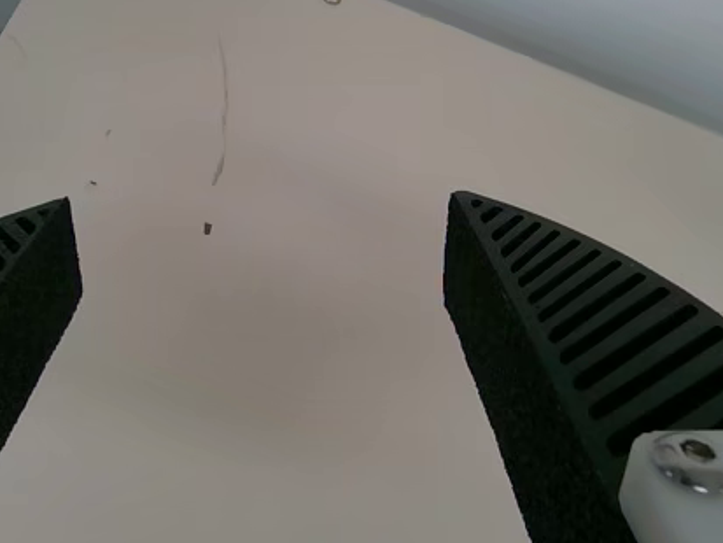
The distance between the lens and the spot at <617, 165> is 0.486 metres.
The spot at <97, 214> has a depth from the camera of 0.307 metres.
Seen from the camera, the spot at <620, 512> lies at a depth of 0.074 metres.
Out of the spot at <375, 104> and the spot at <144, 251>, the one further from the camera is the spot at <375, 104>.
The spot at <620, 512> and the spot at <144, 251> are 0.269 metres apart.
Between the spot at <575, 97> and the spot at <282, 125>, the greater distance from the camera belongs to the spot at <575, 97>.
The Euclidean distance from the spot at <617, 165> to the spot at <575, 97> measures 0.060 metres.
